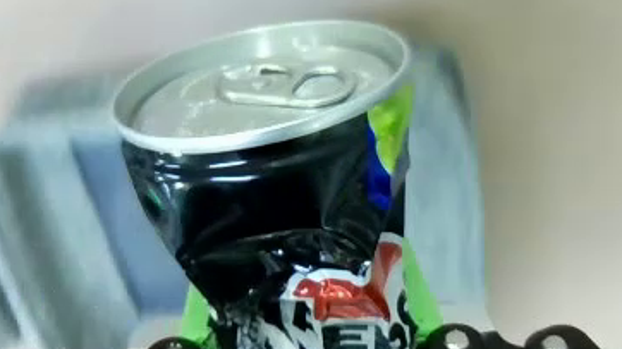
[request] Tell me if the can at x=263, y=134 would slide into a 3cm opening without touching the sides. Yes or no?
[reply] No
